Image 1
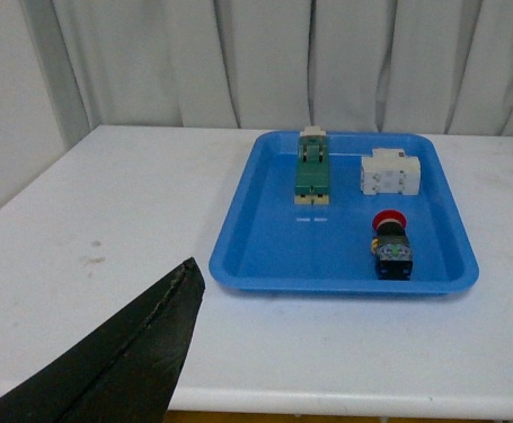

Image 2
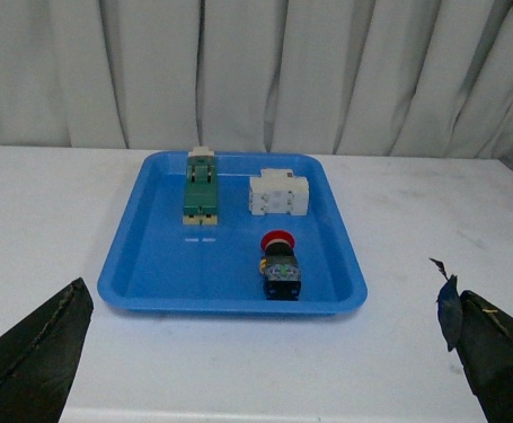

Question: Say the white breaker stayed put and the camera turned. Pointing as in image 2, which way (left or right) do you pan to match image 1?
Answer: left

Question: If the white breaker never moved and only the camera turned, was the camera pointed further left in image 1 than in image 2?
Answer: yes

